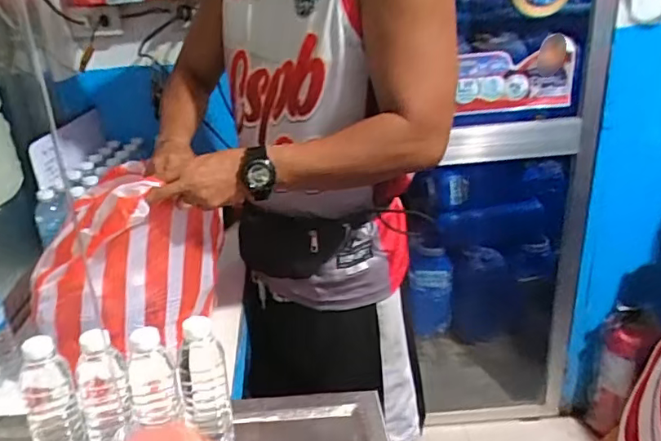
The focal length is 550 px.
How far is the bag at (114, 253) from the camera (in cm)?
83.0
